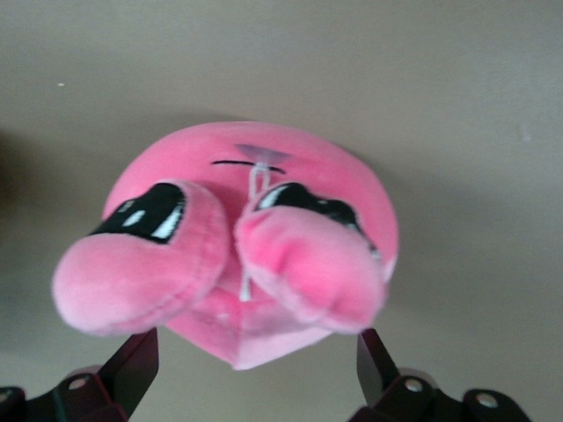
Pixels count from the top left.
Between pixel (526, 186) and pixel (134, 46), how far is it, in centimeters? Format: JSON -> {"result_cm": 31.8}
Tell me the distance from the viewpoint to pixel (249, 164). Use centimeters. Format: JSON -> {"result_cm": 19.1}
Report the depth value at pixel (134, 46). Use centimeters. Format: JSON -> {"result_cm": 24.5}
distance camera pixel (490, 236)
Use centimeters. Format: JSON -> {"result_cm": 28.5}
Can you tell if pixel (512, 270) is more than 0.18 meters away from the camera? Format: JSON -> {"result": true}
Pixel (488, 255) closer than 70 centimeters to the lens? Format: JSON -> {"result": true}
